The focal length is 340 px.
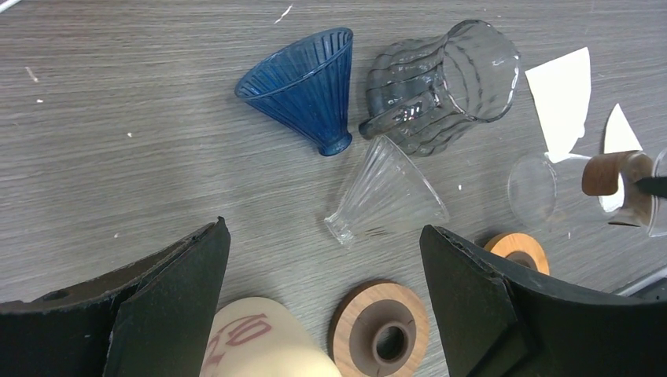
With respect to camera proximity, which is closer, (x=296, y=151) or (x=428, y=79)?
(x=428, y=79)

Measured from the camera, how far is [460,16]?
14.42 inches

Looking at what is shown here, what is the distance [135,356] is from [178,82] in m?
0.230

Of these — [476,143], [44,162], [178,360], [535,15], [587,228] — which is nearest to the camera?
[178,360]

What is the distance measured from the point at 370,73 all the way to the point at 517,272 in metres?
0.247

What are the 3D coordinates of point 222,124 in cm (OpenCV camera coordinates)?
(-8.9, -5.2, 27.0)

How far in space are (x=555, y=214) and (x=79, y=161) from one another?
1.439ft

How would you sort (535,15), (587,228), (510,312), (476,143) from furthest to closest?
(587,228)
(535,15)
(476,143)
(510,312)

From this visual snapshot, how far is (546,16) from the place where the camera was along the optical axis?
1.373 feet

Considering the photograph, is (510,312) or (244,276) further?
(244,276)

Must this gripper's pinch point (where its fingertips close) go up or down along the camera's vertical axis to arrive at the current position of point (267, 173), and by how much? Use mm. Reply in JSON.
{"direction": "up", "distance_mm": 32}

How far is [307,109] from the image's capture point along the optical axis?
0.777 ft

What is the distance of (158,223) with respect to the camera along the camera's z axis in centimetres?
25.1

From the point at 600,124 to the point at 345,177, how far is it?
1.272ft

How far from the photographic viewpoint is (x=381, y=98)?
28.3 centimetres

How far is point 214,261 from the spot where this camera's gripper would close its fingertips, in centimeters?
4.8

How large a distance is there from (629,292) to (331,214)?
0.462 m

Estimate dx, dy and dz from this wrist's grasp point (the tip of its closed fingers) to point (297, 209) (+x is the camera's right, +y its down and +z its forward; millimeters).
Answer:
(-27, -1, 143)

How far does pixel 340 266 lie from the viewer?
306mm

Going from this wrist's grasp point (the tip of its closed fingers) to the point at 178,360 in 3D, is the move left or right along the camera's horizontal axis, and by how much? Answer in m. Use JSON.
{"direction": "left", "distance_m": 0.042}

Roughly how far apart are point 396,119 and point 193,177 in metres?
0.159

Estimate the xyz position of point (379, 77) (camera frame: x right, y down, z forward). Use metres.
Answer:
(0.039, -0.096, 0.290)

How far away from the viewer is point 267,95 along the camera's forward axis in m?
0.216

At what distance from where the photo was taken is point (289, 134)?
11.45 inches

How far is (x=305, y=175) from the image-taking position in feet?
0.970

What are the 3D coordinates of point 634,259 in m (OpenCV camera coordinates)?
(0.428, 0.100, 0.479)

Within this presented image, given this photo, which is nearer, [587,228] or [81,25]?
[81,25]
